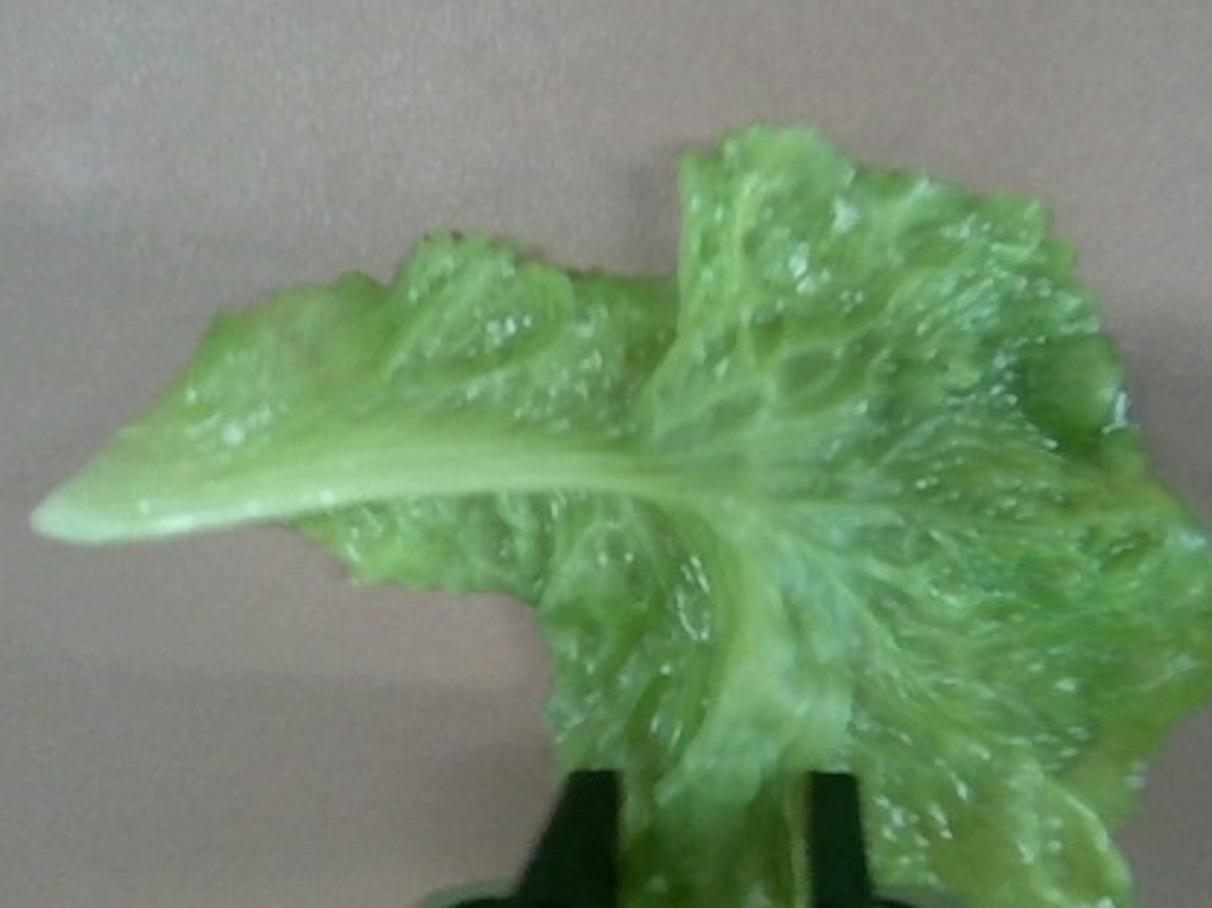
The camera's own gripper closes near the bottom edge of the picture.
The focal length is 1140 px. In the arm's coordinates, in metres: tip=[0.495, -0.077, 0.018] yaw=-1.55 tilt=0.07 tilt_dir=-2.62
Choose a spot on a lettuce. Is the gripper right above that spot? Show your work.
Lettuce: pixel (819, 500)
Where the gripper would land: (709, 881)
Gap right in the picture ~ 0.016 m
Gap up in the picture ~ 0.056 m
Picture right, in the arm's axes = (cos(yaw), sin(yaw)) = (cos(-1.55), sin(-1.55)) = (0.021, -1.000)
Picture up, in the arm's axes = (-sin(yaw), cos(yaw)) = (1.000, 0.021)
Move = gap right * picture right + gap up * picture up = 0.016 * (0.021, -1.000) + 0.056 * (1.000, 0.021) = (0.056, -0.015) m
Goal = tip + move = (0.495, -0.077) + (0.056, -0.015) = (0.551, -0.092) m
Length of the move = sqrt(0.056**2 + (-0.015)**2) = 0.058 m
Lined up (within 0.02 m)? 0.058 >= 0.02, so no
